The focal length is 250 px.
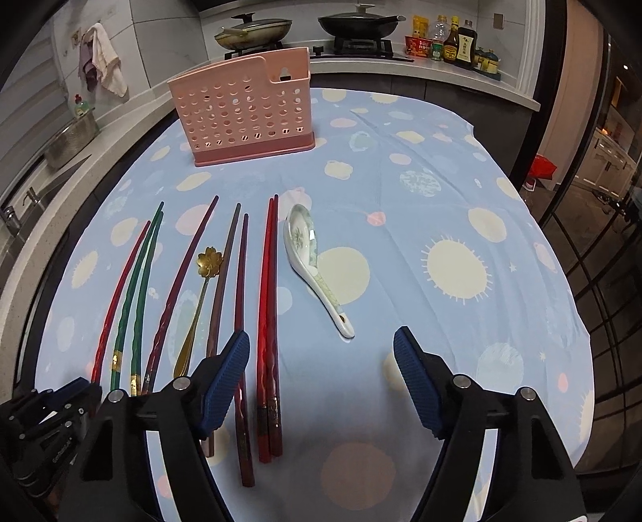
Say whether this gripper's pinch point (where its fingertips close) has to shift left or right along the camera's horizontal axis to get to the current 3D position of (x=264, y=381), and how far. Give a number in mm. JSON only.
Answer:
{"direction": "left", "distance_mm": 40}

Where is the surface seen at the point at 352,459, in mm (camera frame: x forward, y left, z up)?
(121, -19, -117)

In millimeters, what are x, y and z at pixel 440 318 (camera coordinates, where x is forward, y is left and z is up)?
(171, -90, -37)

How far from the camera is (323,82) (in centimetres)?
61.5

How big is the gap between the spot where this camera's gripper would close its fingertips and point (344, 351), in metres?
0.042

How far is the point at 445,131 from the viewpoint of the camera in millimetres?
359

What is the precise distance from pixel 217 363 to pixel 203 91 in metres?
0.311

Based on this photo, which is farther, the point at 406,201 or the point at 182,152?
the point at 182,152

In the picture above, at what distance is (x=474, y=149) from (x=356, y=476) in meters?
0.454

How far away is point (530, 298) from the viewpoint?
17.3 centimetres

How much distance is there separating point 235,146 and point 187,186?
0.282ft

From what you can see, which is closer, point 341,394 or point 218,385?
point 218,385

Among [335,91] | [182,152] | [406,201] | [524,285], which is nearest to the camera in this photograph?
[524,285]

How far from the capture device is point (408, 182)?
0.265 meters

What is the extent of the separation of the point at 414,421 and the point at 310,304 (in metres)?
0.113

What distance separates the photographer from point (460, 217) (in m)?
0.232

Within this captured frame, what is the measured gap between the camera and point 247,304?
0.187 metres

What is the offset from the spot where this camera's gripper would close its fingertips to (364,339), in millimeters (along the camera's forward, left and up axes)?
(38, -28, -12)

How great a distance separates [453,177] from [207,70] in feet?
1.096

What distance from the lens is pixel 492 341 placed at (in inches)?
6.14

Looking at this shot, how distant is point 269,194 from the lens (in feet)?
0.857

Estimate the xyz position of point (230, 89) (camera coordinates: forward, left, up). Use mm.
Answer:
(228, 111, 218)

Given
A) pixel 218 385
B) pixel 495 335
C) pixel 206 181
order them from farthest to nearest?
1. pixel 206 181
2. pixel 495 335
3. pixel 218 385

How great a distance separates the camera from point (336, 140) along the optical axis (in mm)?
328

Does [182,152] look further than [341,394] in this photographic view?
Yes

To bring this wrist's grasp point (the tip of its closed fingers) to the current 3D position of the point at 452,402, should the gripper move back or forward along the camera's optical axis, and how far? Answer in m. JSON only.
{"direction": "back", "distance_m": 0.065}

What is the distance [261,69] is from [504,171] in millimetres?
1109
